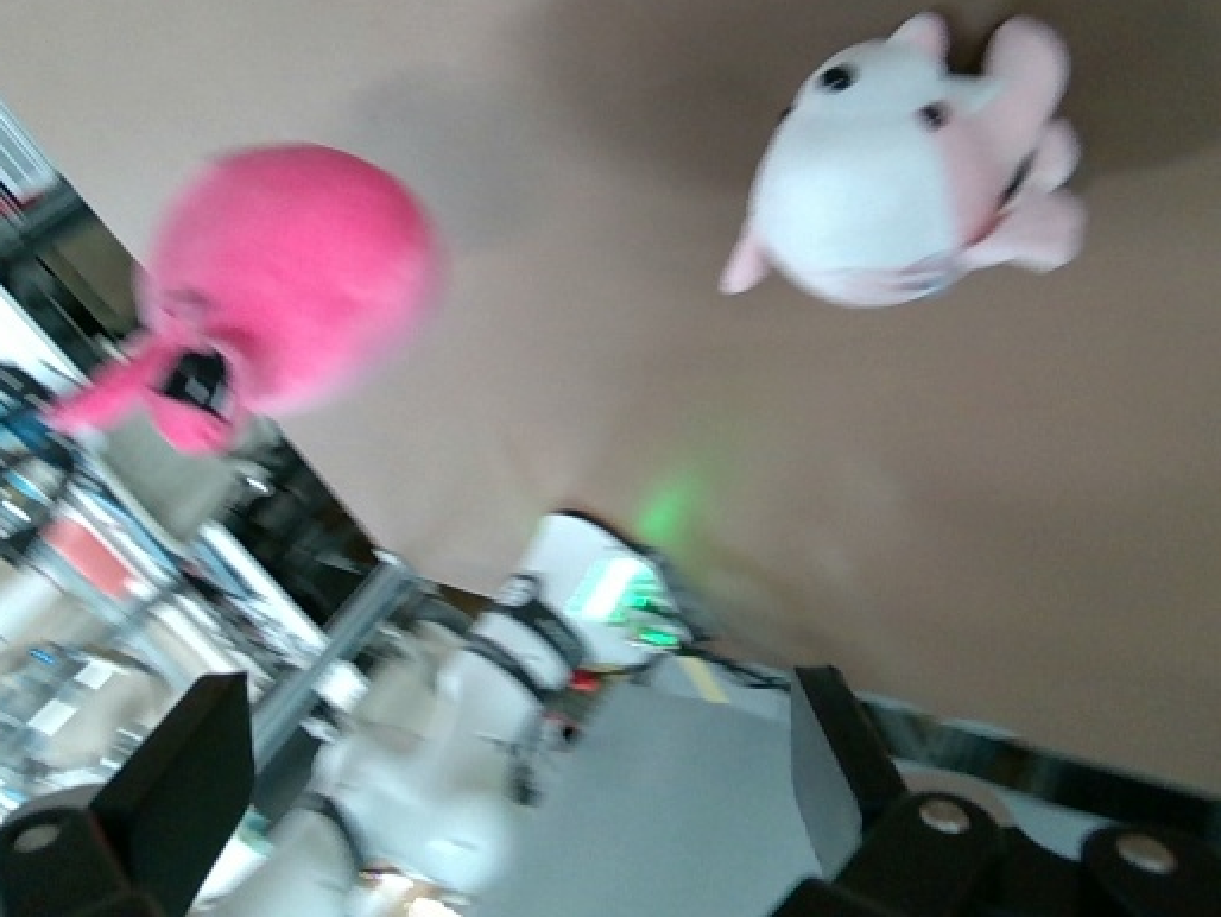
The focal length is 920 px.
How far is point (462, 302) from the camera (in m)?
0.924
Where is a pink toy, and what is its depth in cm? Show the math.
Location: (913, 174)
Edges: (883, 42), (906, 300)
Apparent size = sqrt((906 - 883)^2 + (300 - 42)^2) = 259 px
True size: about 10.8 cm
Distance from the camera = focal length * true size / apparent size = 920 * 10.8 / 259 = 38.4 cm
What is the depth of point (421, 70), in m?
0.726
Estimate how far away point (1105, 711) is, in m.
0.762
